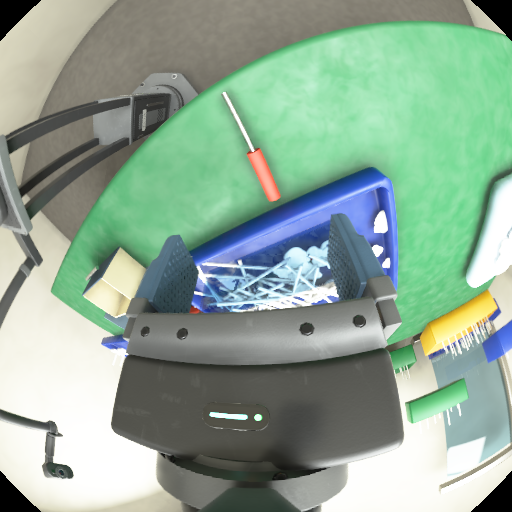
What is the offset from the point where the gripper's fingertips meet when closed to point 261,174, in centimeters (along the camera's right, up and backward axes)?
(0.7, 10.6, -13.0)

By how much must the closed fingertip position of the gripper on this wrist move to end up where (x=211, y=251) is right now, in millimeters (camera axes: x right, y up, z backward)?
(-76, 1, -204)

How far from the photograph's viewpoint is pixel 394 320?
6.0cm

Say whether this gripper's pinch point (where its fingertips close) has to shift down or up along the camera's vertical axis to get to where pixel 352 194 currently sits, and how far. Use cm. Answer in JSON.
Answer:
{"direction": "up", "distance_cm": 7.7}

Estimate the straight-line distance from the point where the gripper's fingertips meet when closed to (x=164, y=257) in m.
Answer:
0.059

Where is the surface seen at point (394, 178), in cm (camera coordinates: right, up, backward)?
(23.3, 13.1, -26.6)

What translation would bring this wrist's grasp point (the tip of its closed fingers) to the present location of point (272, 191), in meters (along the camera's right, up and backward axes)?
(0.023, 0.087, -0.149)

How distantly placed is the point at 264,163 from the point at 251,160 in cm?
1.8

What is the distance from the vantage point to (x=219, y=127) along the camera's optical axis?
9.04 inches

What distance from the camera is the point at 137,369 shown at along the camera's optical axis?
5.5cm

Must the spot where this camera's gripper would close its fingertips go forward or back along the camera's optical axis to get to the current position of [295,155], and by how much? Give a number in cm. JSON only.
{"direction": "forward", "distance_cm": 12.6}

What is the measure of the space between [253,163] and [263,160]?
0.014 metres

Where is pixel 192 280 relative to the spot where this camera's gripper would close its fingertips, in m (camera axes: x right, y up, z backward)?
(-0.045, -0.024, -0.005)

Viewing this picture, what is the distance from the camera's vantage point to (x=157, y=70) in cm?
60.2

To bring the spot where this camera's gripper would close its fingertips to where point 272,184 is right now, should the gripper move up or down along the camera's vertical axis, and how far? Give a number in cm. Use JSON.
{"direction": "up", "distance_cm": 9.5}

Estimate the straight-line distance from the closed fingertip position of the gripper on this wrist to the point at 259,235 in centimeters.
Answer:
17.1

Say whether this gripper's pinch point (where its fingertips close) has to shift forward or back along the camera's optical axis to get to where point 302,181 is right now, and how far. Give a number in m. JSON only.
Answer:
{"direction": "forward", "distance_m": 0.155}

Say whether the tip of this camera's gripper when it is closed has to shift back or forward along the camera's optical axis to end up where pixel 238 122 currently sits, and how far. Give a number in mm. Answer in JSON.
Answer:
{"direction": "forward", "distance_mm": 83}

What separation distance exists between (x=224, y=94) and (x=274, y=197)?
0.532ft

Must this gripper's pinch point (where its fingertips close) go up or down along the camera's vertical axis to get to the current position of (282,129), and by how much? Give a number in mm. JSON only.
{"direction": "up", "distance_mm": 163}
